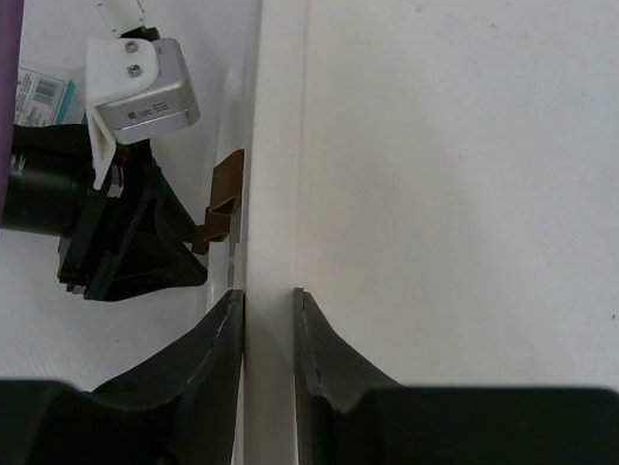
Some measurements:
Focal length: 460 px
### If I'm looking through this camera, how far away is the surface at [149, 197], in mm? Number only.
257

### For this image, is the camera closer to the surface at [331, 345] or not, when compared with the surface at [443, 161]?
yes

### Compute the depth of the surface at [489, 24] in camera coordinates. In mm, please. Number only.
195

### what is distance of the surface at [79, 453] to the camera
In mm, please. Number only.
40

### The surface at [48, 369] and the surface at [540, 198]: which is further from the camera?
surface at [48, 369]

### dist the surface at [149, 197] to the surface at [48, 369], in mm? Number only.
184

